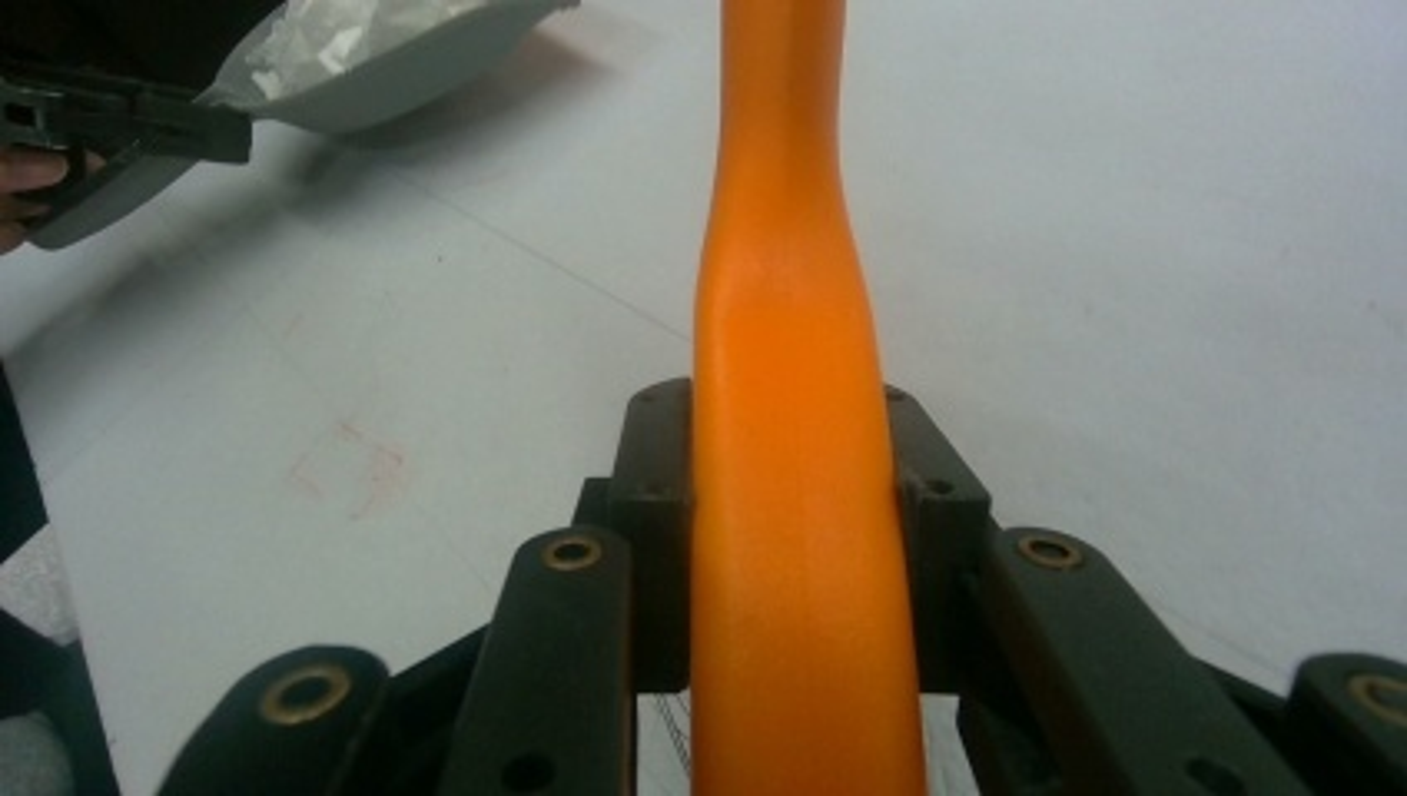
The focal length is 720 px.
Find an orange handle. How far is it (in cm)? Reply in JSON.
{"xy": [804, 638], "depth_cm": 7.1}
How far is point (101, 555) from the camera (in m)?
0.257
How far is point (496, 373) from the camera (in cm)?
24.1
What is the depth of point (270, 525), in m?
0.237
